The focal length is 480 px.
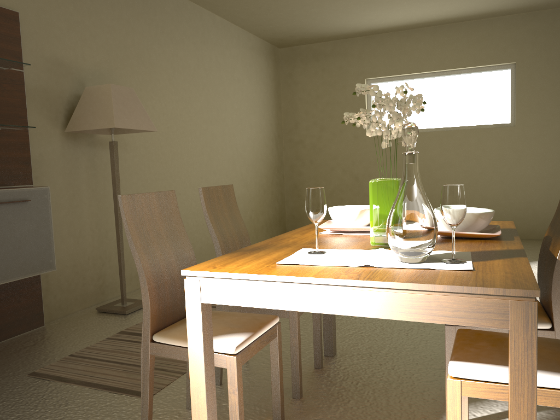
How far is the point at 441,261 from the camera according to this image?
58.3 inches

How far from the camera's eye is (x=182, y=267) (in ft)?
6.86

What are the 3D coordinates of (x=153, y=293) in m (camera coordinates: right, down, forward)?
(-0.50, 0.33, 1.90)

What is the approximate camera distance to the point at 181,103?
17.3 feet

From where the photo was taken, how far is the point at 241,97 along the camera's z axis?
6535 millimetres

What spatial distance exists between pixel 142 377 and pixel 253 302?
2.56ft

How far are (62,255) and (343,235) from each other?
2595 mm

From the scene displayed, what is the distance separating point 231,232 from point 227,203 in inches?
6.9

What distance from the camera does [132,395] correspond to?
241cm

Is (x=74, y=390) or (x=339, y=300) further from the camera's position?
(x=74, y=390)

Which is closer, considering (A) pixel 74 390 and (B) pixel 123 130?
(A) pixel 74 390

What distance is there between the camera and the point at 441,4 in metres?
5.88

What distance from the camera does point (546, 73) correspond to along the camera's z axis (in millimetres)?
6307

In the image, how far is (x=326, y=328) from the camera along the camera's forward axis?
2801 millimetres

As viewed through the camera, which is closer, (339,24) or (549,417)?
(549,417)

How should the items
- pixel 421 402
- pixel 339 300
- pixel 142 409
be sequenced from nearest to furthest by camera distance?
pixel 339 300 < pixel 142 409 < pixel 421 402

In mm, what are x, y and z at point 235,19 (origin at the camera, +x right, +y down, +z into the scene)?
(-558, -2415, 6144)

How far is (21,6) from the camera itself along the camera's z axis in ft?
11.4

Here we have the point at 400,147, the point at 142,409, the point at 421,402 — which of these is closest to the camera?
the point at 142,409

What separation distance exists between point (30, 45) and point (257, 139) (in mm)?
3758

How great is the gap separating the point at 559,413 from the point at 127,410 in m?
1.92

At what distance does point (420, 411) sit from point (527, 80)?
564 centimetres

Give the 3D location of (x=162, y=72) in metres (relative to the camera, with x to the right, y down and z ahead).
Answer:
(-1.20, -1.40, 4.95)
